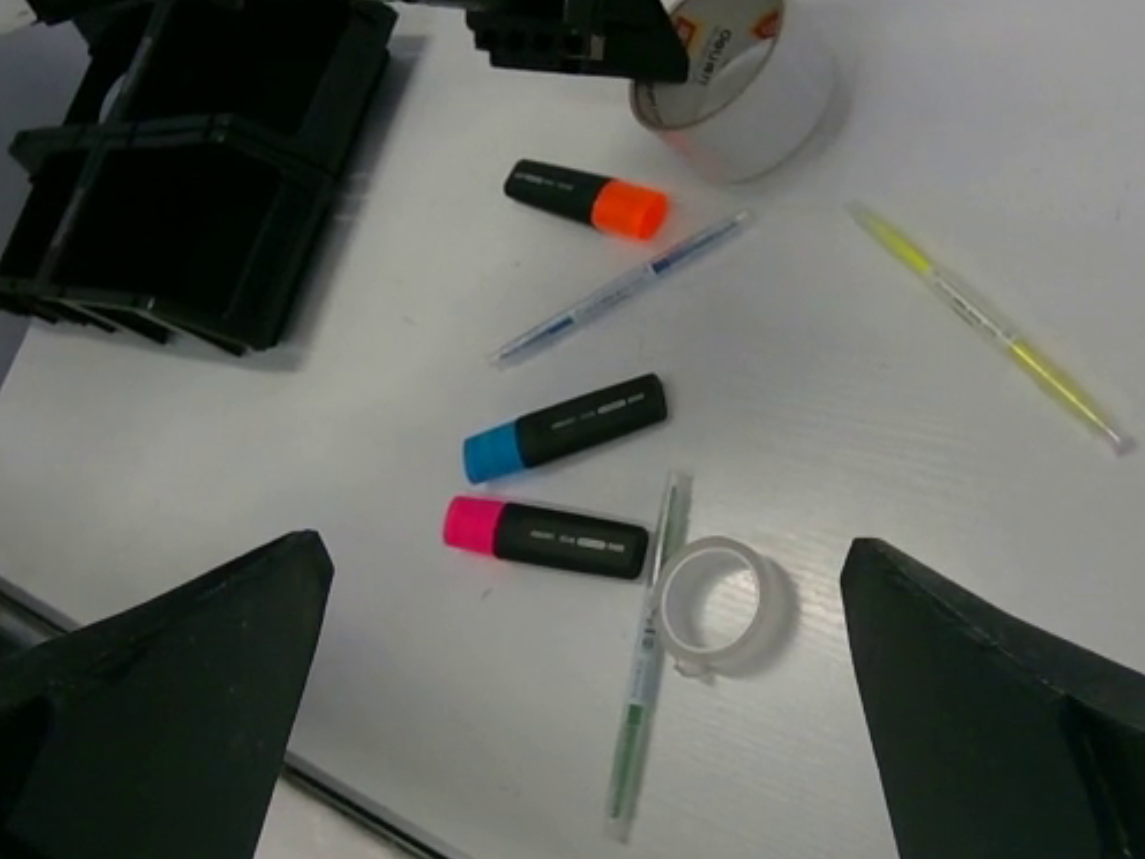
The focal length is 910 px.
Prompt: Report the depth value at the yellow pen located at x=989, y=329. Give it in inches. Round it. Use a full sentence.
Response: In camera coordinates, the yellow pen located at x=989, y=329 has a depth of 14 in.

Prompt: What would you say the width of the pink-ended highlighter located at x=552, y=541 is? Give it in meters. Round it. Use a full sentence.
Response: Side to side, the width of the pink-ended highlighter located at x=552, y=541 is about 0.03 m.

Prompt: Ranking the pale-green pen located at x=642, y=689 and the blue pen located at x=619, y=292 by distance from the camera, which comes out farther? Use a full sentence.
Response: Between the pale-green pen located at x=642, y=689 and the blue pen located at x=619, y=292, the more distant from the lens is the blue pen.

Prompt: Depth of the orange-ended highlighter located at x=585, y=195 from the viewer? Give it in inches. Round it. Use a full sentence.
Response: From the viewpoint of this photo, the orange-ended highlighter located at x=585, y=195 is 18 in away.

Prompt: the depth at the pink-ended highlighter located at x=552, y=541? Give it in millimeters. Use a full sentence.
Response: The z-distance from the camera to the pink-ended highlighter located at x=552, y=541 is 406 mm.

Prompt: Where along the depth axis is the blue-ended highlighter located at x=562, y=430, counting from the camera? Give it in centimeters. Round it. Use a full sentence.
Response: In camera coordinates, the blue-ended highlighter located at x=562, y=430 has a depth of 42 cm.

